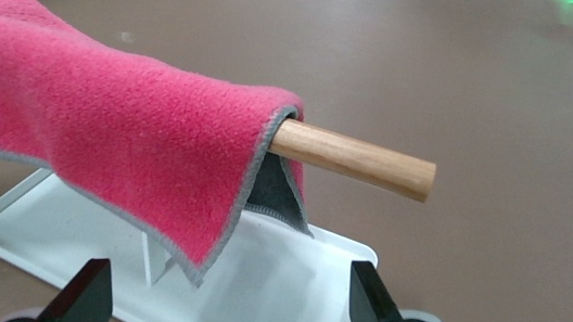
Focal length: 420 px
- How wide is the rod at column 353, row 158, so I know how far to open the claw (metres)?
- 0.014 metres
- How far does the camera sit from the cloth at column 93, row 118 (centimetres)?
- 18.0 centimetres
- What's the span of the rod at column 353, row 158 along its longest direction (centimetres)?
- 5.8 centimetres
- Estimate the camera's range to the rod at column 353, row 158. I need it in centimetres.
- 15.2 centimetres
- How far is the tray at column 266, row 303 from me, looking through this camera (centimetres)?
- 23.9 centimetres
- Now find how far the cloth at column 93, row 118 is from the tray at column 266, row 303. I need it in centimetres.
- 14.3 centimetres
